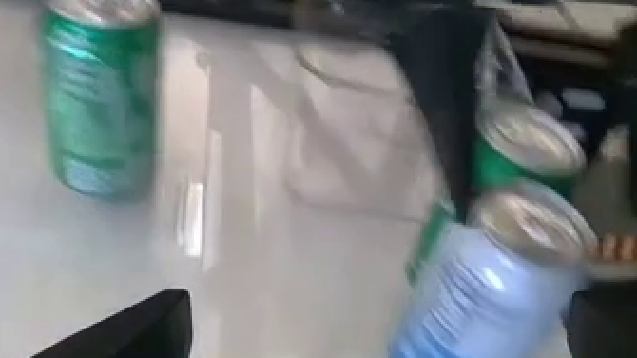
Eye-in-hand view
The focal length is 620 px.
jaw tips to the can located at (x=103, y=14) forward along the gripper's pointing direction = 24.5 centimetres
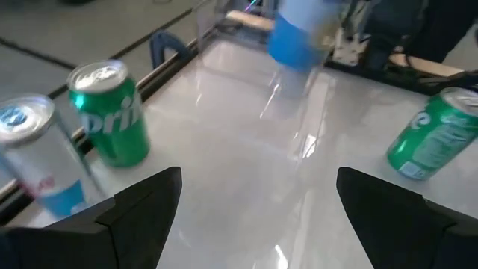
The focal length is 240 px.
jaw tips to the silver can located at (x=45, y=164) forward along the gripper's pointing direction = 7.5 centimetres
